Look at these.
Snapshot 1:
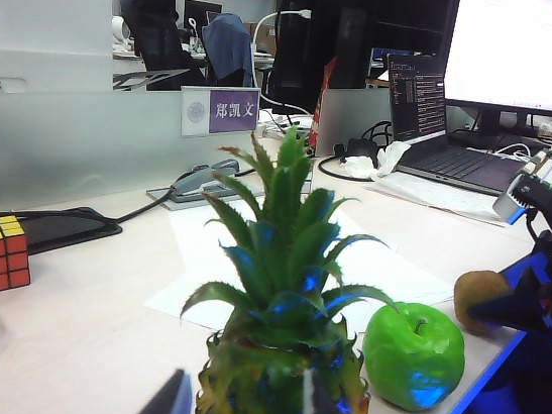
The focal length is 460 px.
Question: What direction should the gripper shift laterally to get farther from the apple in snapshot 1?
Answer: left

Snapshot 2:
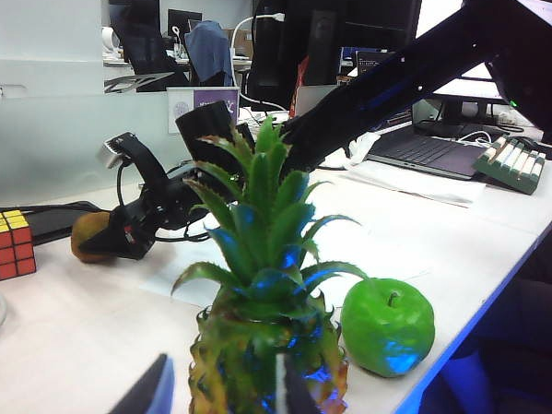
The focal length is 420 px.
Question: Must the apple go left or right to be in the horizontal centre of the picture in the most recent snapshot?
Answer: left

